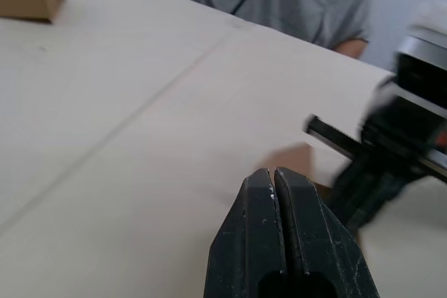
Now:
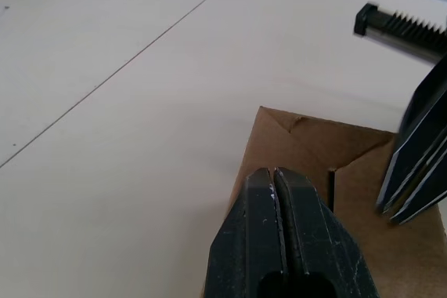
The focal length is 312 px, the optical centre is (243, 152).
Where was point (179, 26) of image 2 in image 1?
[187, 80]
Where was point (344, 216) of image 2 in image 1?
hidden
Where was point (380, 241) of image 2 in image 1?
hidden
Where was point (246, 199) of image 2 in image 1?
on the gripper
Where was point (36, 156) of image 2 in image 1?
[78, 184]
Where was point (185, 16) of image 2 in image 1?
[191, 71]
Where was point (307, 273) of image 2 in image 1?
on the gripper
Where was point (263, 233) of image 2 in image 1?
on the gripper
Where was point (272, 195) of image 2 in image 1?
on the gripper
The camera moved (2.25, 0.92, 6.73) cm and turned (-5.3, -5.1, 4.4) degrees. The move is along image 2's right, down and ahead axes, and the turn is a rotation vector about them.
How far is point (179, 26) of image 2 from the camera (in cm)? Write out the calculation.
Match in image 1: (187, 80)
Lens distortion: small
Without the rotation = (187, 80) rotated by (5.3, 5.1, -4.4) degrees = (208, 54)
Parallax in x = 208 - 179 = 29 px
Pixels from centre = 208 - 243 = -35 px
Depth = (focal length × move right - pixels from centre × move ahead) / parallax = (312 × 2.25 - (-35) × 6.73) / 29 = (702 - (-235.55)) / 29 = 937.55 / 29 = 32.3 cm
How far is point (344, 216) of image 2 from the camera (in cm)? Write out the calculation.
Match in image 1: hidden, so can't triangulate
Depth ≈ 9.6 cm
